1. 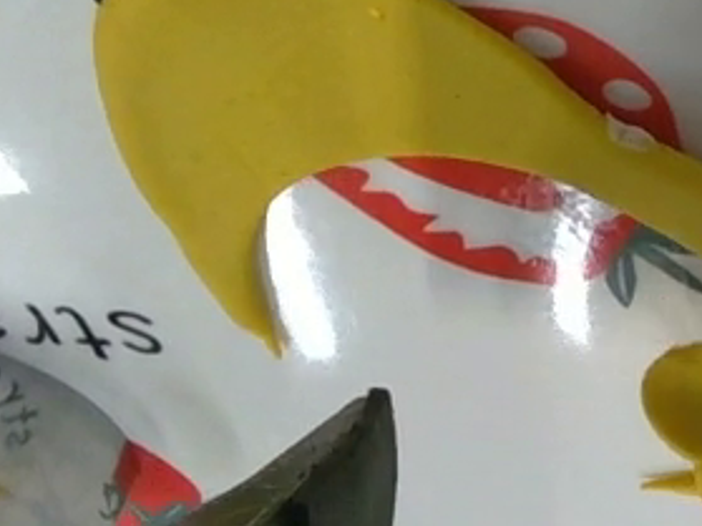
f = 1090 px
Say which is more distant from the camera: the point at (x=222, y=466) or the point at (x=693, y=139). point at (x=222, y=466)
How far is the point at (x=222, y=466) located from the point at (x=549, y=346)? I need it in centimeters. 8.5
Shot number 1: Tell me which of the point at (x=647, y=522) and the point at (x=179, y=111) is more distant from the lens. point at (x=647, y=522)
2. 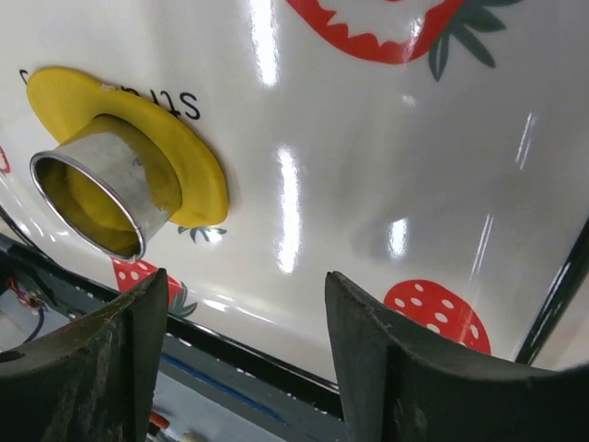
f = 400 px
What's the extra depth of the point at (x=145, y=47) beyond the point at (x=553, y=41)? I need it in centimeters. 4.9
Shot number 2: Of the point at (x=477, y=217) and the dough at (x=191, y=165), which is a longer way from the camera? dough at (x=191, y=165)
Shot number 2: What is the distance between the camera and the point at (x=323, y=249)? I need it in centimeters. 17.0
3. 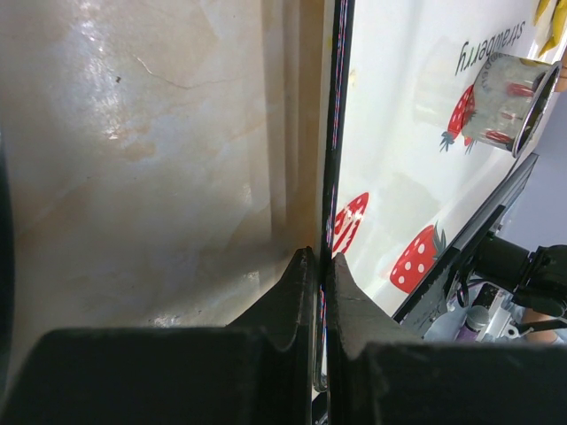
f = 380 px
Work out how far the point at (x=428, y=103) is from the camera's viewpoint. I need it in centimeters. 18.0
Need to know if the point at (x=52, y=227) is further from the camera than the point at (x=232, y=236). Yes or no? No
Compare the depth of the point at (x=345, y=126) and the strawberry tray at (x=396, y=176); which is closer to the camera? point at (x=345, y=126)
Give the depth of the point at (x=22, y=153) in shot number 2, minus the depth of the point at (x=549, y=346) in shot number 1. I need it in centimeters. 7.1
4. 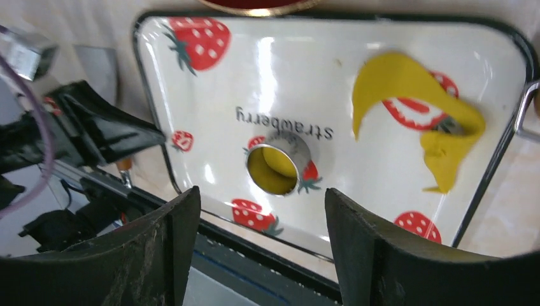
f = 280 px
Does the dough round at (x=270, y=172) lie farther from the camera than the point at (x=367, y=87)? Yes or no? Yes
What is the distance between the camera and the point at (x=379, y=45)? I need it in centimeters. 20.3
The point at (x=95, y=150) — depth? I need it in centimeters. 34.0
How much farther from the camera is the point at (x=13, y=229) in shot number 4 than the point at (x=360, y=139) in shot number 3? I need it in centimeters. 56.1
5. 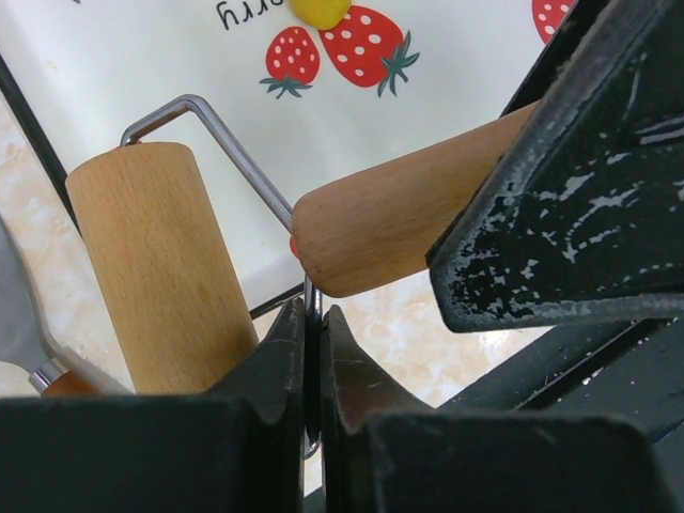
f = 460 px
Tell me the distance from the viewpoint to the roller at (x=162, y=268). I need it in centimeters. 12.3
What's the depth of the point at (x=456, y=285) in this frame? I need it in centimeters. 7.1
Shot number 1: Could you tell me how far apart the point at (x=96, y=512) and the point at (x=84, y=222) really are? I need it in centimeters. 6.6
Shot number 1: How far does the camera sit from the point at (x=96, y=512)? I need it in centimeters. 22.0
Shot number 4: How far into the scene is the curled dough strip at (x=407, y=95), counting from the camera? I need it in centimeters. 21.1
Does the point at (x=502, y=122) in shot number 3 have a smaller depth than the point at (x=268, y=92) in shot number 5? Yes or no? Yes
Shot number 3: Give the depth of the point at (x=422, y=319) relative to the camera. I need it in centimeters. 42.3
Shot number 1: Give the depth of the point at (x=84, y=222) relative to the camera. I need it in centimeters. 18.2
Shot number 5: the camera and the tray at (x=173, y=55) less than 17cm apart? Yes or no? No
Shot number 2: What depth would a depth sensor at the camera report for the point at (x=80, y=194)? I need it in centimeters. 18.0
